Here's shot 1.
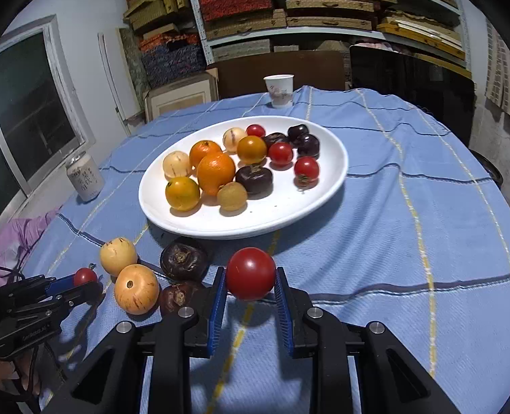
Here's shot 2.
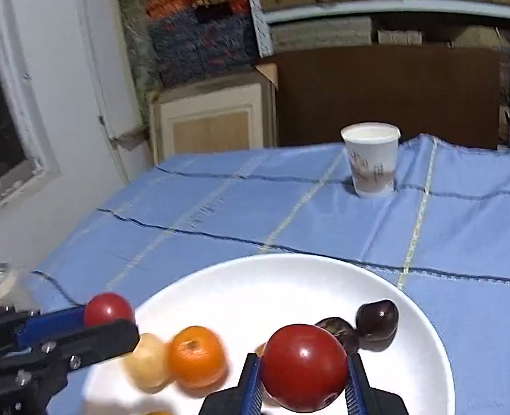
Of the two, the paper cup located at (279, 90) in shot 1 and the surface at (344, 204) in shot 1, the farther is the paper cup located at (279, 90) in shot 1.
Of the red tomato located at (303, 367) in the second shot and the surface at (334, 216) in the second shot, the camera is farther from the surface at (334, 216) in the second shot.
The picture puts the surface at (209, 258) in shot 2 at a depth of 40.1 cm.
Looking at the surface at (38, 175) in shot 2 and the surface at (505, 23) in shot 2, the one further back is the surface at (38, 175) in shot 2.
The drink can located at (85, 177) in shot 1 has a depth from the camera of 29.5 cm.
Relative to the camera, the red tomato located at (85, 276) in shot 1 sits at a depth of 14.9 cm.
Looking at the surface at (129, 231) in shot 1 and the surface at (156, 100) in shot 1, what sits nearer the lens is the surface at (129, 231) in shot 1.
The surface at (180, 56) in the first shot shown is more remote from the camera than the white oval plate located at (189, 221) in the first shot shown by 100.1 cm.
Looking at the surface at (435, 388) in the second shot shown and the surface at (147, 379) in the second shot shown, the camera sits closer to the surface at (435, 388) in the second shot shown.
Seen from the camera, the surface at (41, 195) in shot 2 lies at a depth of 126.8 cm.
